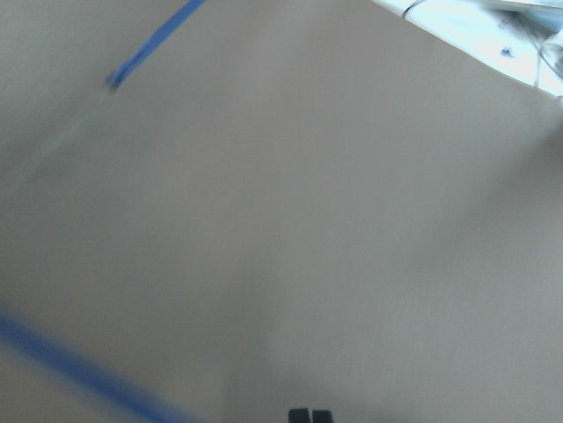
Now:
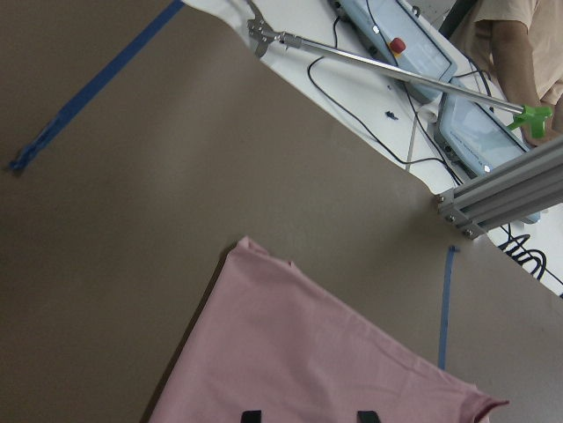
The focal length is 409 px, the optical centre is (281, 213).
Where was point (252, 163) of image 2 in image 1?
[342, 82]
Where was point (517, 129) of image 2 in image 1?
out of view
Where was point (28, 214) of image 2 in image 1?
[117, 129]
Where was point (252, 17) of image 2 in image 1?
out of view
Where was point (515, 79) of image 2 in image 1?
out of view
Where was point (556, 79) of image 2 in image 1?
out of view
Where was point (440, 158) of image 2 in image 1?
out of view
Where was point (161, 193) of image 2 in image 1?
[245, 111]
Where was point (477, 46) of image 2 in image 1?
out of view
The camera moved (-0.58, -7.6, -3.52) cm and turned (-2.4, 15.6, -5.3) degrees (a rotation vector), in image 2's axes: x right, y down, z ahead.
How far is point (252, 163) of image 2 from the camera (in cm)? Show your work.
In image 1: (342, 82)
Lens distortion: small
Corrected for the turn = (342, 82) rotated by (2.4, -15.6, 5.3) degrees = (243, 65)
Shift in y = 65 - 163 = -98 px
Pixels from centre = 65 - 213 = -148 px
Depth = (focal length × move down - pixels from centre × move ahead) / shift = (409 × (-7.6) - (-148) × (-3.52)) / (-98) = (-3108.4 - 520.96) / (-98) = -3629.36 / (-98) = 37.0 cm
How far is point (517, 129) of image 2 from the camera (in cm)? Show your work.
In image 1: out of view, so can't triangulate
Estimated depth ≈ 99.5 cm
